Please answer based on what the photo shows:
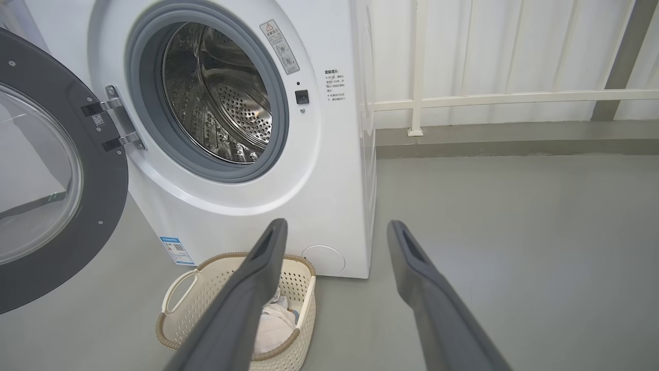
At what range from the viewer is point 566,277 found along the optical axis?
1.802 feet

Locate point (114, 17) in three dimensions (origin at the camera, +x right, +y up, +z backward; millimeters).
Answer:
(-354, 277, -405)

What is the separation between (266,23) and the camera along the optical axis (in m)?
0.373

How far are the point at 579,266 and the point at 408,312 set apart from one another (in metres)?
0.424

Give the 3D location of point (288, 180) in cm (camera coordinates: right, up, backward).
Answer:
(-7.9, 0.7, -51.2)

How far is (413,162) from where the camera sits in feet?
3.708

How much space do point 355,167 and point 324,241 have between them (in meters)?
0.197

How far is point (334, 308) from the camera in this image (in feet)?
1.867

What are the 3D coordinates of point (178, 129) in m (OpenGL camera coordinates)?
(-0.326, 0.120, -0.555)

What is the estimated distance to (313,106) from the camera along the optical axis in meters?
0.422

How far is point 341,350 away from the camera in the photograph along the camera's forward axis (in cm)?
49.1

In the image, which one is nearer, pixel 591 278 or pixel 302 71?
pixel 302 71

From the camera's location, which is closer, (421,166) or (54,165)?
(54,165)

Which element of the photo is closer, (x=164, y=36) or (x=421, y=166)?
(x=164, y=36)

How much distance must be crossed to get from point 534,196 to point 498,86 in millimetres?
511

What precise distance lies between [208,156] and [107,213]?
0.721 feet

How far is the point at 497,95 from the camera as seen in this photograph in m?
1.047

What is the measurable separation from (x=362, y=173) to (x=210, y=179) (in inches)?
13.23

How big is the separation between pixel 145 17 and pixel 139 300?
2.196 ft

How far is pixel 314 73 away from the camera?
393mm

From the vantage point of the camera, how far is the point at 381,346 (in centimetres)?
48.7

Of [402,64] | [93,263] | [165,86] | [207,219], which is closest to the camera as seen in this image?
[165,86]

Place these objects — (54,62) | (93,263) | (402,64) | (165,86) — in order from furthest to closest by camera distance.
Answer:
(402,64)
(93,263)
(165,86)
(54,62)
